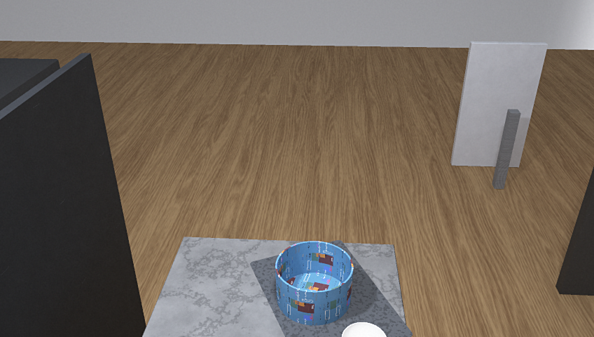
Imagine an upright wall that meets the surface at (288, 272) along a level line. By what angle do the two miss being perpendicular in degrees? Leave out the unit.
89
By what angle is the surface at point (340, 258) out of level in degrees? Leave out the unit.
90
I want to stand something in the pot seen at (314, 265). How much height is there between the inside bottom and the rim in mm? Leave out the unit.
90
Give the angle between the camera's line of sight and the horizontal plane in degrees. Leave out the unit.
30
